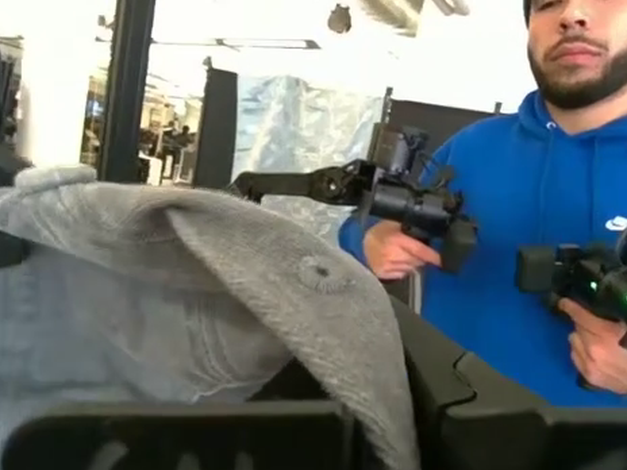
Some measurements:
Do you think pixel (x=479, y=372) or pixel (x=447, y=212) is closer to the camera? pixel (x=479, y=372)
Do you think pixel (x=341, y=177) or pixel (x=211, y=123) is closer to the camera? pixel (x=341, y=177)
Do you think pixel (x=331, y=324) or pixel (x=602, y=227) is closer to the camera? pixel (x=331, y=324)
